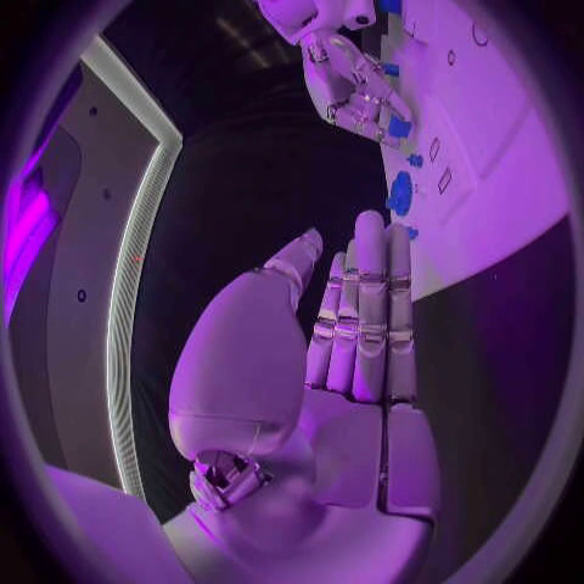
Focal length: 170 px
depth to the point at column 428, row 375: 6 inches
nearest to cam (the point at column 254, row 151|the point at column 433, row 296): The point at column 433, row 296
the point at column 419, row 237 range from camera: 7 inches
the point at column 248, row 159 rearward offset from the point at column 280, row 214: 5 inches
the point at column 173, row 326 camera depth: 30 inches
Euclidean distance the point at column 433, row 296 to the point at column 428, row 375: 3 inches
